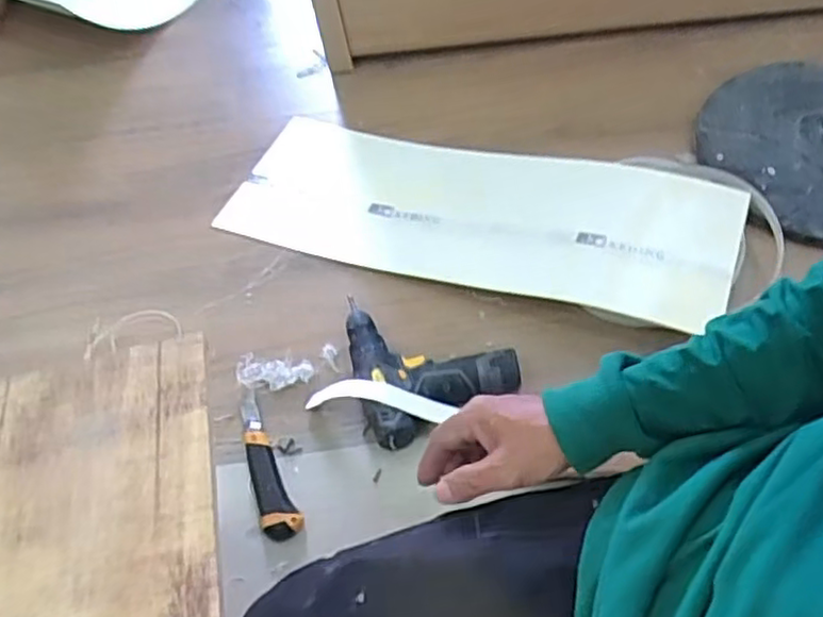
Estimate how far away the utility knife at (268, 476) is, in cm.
83.0
